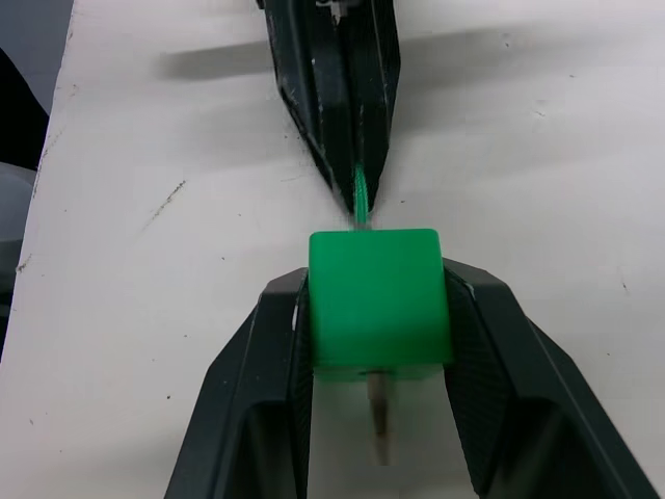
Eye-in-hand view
**How far apart are the spot at column 563, row 263 and the spot at column 435, row 220 in real space, point to point in centimetres? A rough figure will do. Return JSON.**
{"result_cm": 4}

**From the camera's point of view, is the spot at column 563, row 263 or the spot at column 380, row 444 farther away? Return JSON.**
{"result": "spot at column 563, row 263"}

**Does the spot at column 103, row 358 sit beyond the 6 centimetres mark from the camera? Return JSON.**
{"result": true}

**Distance from camera: which is greater, the spot at column 330, row 414 or the spot at column 435, row 220? Return JSON.**
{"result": "spot at column 435, row 220"}

**7 centimetres: is the spot at column 124, row 34 farther than that from the camera? Return JSON.**
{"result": true}

